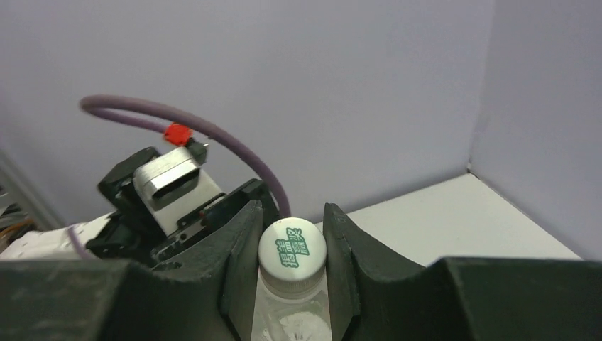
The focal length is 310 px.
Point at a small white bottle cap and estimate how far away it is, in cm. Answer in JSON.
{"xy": [291, 241], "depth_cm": 12.8}
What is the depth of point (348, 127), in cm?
71.2
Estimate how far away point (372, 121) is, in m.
0.720
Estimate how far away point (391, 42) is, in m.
0.628
